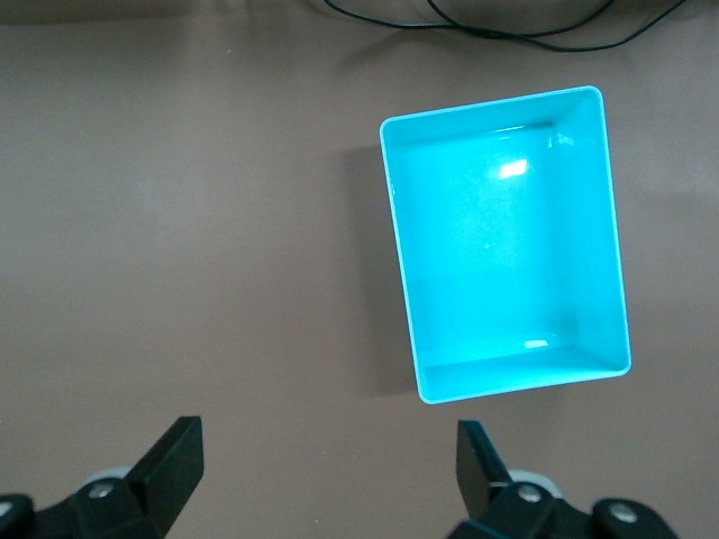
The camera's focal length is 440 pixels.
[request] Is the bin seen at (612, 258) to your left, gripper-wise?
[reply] no
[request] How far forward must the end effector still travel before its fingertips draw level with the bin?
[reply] 12.4 in
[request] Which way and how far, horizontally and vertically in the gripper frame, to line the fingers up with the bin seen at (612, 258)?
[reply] right by 11.4 in, then up by 1.5 in
